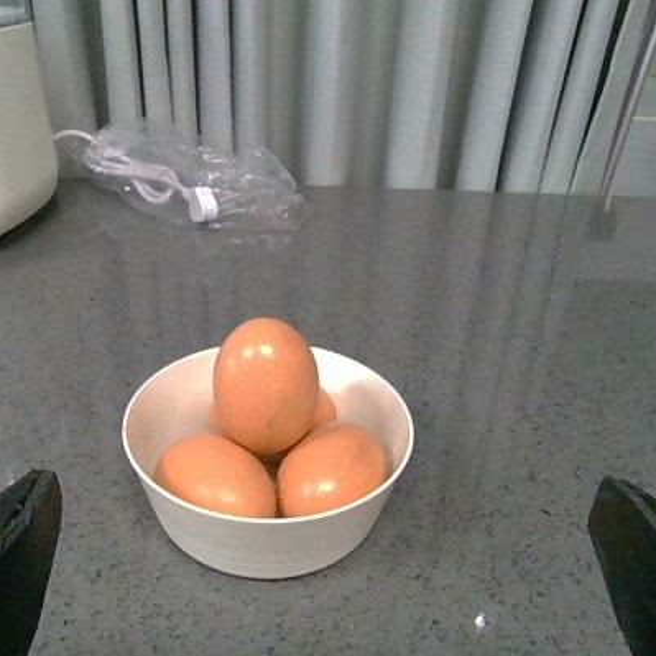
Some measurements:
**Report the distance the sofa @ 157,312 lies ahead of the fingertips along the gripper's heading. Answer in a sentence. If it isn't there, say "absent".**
absent

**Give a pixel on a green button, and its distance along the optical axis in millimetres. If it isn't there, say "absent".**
absent

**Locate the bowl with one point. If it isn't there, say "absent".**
227,553

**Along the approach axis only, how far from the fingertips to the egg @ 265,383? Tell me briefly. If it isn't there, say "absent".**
134 mm along the approach axis.

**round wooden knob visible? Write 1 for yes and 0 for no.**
0

